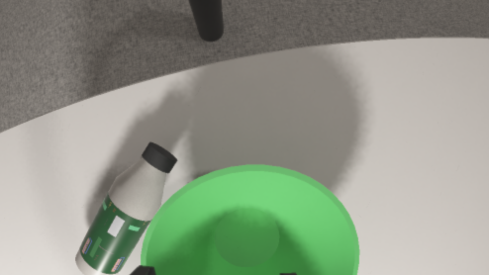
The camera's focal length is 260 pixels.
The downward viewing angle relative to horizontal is 87 degrees.
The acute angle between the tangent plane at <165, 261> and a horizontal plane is 63 degrees.
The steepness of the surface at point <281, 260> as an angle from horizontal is 54 degrees.
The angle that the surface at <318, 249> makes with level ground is 59 degrees.
